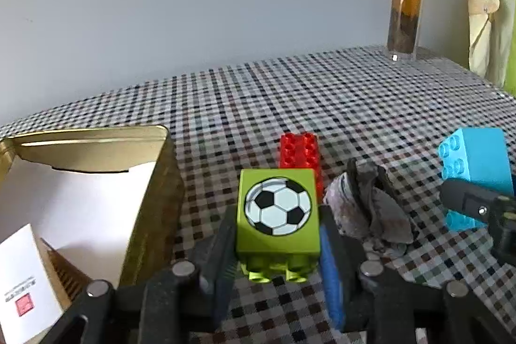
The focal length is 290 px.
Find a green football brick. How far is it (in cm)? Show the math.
Position in the image: (276, 213)
Edge pixels: (277, 168), (277, 275)
Span in the image = 275 - 168 = 107 px
Actual span ~ 4.4 cm
Depth = focal length * actual span / span in the image = 290 * 4.4 / 107 = 11.9 cm
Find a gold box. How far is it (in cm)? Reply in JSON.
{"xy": [93, 149], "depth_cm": 20.3}
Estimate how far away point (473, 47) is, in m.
0.506
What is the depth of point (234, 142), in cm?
26.6
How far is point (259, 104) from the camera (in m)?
0.328
